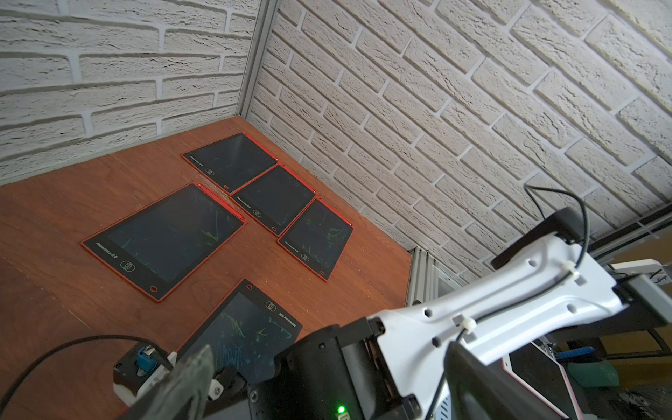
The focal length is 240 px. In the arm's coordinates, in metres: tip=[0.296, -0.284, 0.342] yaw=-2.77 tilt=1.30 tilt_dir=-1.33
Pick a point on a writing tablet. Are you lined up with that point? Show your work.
Writing tablet: at (157, 244)
Where the gripper would land, going straight down: below the image
Error right in the image ~ -0.174 m
Error up in the image ~ 0.226 m
Image right, in the arm's axes = (cos(yaw), sin(yaw)) = (cos(-2.77), sin(-2.77)) = (-0.932, -0.363)
Image up, in the arm's axes = (-sin(yaw), cos(yaw)) = (0.363, -0.932)
Move = error right * image right + error up * image up = -0.174 * (-0.932, -0.363) + 0.226 * (0.363, -0.932) = (0.244, -0.147) m
New position = tip + move = (0.296, -0.284) + (0.244, -0.147) = (0.540, -0.431) m
Length of the move = sqrt(0.244**2 + (-0.147)**2) = 0.285 m
Lined up (within 0.02 m)? 0.285 >= 0.02, so no
